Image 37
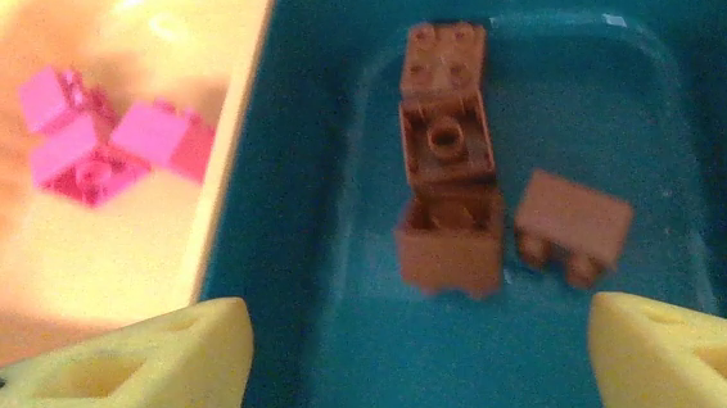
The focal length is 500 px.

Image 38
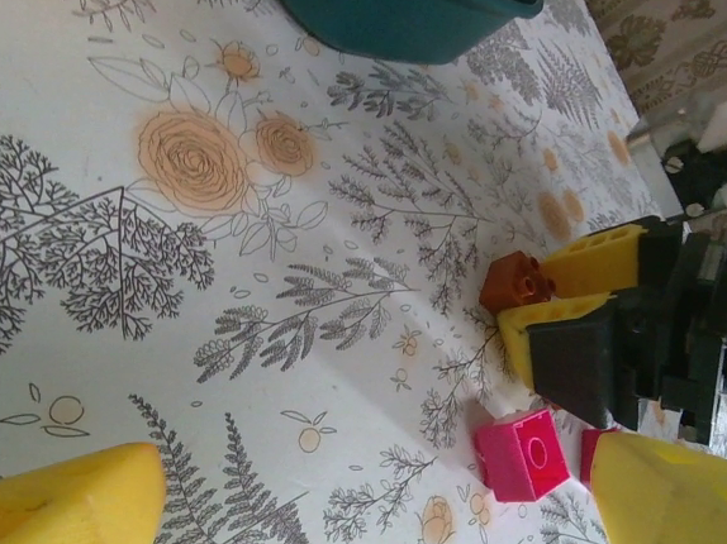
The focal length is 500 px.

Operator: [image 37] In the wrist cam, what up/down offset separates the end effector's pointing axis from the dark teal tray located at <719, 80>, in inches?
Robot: up 0.6
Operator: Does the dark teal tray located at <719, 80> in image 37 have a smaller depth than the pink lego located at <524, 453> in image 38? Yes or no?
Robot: yes
